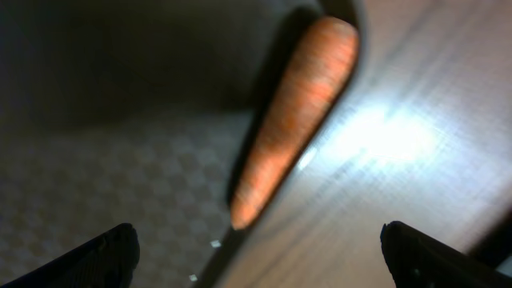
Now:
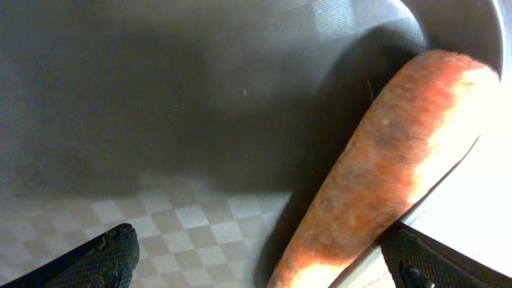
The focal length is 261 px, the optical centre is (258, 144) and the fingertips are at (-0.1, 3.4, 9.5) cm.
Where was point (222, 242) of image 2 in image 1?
[203, 166]
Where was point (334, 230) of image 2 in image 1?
[275, 132]
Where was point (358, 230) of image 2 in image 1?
[290, 131]
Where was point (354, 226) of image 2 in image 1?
[287, 128]
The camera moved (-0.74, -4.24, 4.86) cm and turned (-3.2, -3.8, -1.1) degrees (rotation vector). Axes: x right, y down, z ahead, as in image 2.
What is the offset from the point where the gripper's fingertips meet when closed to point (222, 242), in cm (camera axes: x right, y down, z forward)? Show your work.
In image 1: (203, 166)
Lens distortion: small
Corrected for the turn = (203, 166) rotated by (3.2, 3.8, 1.1) degrees = (221, 150)
Shift in y = 150 - 242 = -92 px
Pixels from centre = 150 - 144 = 6 px
Depth = (focal length × move down - pixels from centre × move ahead) / shift = (261 × (-4.24) - 6 × 4.86) / (-92) = (-1106.64 - 29.16) / (-92) = -1135.8 / (-92) = 12.3 cm
Right of the camera = (x - centre x) × depth / focal length = (222 - 258) × 12.3 / 261 = -1.7 cm
Down from the camera = (y - centre y) × depth / focal length = (242 - 144) × 12.3 / 261 = 4.6 cm
From the fingertips = (right, down, depth) - fingertips = (-1.7, 4.6, 12.3) - (-0.1, 3.4, 9.5) = (-1.6, 1.2, 2.8) cm
Between the fingers? no
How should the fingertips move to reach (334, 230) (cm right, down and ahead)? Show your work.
In image 1: (275, 132)
Lens distortion: small
Corrected for the turn = (275, 132) rotated by (3.2, 3.8, 1.1) degrees = (293, 118)
Shift in y = 118 - 230 = -112 px
Pixels from centre = 118 - 144 = -26 px
Depth = (focal length × move down - pixels from centre × move ahead) / shift = (261 × (-4.24) - (-26) × 4.86) / (-112) = (-1106.64 - (-126.36)) / (-112) = -980.28 / (-112) = 8.8 cm
Right of the camera = (x - centre x) × depth / focal length = (334 - 258) × 8.8 / 261 = 2.6 cm
Down from the camera = (y - centre y) × depth / focal length = (230 - 144) × 8.8 / 261 = 2.9 cm
From the fingertips = (right, down, depth) - fingertips = (2.6, 2.9, 8.8) - (-0.1, 3.4, 9.5) = (2.7, -0.5, -0.7) cm
Between the fingers? maybe
